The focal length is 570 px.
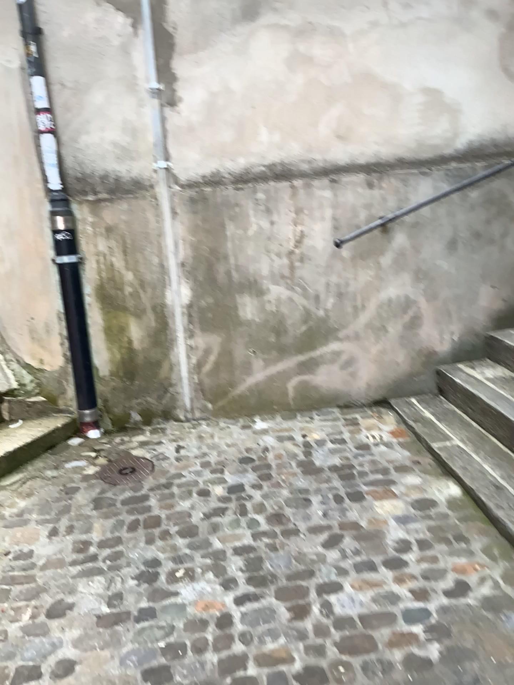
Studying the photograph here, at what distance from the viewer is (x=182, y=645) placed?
1.72 metres

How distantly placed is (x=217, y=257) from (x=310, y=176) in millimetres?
671

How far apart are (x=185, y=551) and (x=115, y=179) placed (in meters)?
1.94

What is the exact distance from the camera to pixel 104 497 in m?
2.49

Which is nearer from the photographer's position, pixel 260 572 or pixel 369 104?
pixel 260 572

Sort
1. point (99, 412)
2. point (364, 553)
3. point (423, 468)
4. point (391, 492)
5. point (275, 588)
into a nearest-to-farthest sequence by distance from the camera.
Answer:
1. point (275, 588)
2. point (364, 553)
3. point (391, 492)
4. point (423, 468)
5. point (99, 412)

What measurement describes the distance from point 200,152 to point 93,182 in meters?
0.59

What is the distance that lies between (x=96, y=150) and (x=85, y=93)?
0.95 feet

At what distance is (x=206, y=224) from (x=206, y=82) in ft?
2.42

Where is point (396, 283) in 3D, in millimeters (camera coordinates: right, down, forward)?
(793, -290, 3225)

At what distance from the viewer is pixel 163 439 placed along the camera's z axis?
3.03 m

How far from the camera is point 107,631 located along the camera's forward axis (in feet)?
5.91

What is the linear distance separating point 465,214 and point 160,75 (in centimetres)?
181

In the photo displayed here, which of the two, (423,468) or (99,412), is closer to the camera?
(423,468)

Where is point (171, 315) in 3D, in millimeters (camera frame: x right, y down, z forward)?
(-468, -107, 3160)

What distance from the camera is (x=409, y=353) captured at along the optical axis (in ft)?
10.8

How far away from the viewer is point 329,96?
3072 millimetres

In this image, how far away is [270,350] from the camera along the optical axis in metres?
3.24

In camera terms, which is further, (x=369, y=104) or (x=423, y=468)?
(x=369, y=104)

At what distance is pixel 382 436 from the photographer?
2871 mm

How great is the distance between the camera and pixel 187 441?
2973 mm

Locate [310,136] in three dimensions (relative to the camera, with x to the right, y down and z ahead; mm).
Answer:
(297, -1078, 3096)

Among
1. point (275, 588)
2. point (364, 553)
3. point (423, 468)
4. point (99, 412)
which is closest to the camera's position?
point (275, 588)
